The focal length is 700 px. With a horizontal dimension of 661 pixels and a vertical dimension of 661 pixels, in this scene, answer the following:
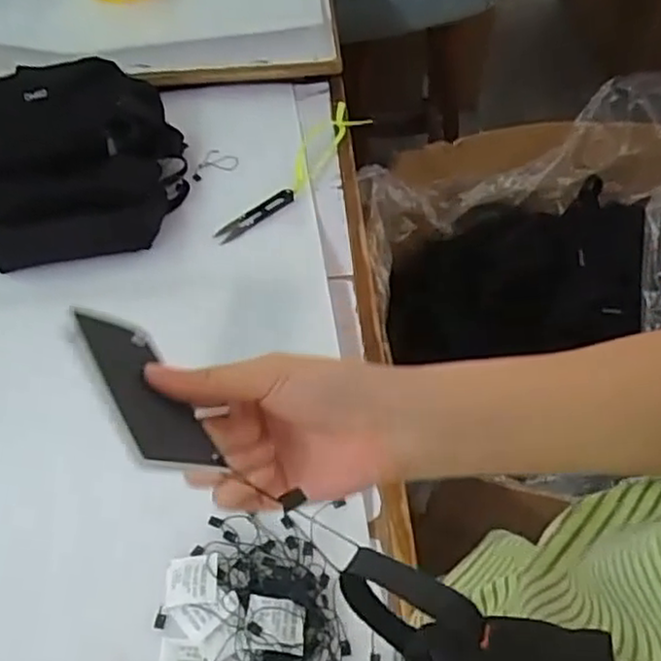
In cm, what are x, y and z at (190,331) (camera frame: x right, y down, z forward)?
(-14.2, 0.1, 70.4)

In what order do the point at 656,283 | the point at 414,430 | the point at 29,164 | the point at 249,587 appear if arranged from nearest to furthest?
the point at 414,430 → the point at 249,587 → the point at 29,164 → the point at 656,283

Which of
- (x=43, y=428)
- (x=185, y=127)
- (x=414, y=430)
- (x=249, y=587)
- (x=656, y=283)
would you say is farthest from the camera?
(x=656, y=283)

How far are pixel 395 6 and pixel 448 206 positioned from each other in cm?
40.8

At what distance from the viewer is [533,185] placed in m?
1.20

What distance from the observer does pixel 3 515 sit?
577mm

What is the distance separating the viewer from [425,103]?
202.6 cm

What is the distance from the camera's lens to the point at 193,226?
771mm

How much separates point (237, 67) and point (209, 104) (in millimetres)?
63

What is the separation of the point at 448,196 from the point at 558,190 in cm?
19.5

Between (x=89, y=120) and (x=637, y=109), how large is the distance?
2.792 ft

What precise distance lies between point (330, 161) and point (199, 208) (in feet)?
0.55

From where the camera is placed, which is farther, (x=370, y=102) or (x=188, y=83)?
(x=370, y=102)

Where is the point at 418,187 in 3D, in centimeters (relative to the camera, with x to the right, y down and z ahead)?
(14.6, -23.9, 117.7)

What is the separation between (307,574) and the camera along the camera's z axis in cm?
53.7

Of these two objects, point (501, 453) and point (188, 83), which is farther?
point (188, 83)

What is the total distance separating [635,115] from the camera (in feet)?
3.75

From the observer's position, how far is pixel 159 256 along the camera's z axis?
0.74 m

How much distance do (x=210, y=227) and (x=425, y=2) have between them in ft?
2.57

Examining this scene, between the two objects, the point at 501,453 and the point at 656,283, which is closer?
the point at 501,453

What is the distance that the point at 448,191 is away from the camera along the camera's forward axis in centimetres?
119.2

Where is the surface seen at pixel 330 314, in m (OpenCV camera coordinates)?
(0.000, -0.016, 0.699)

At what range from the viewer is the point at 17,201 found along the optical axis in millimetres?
740
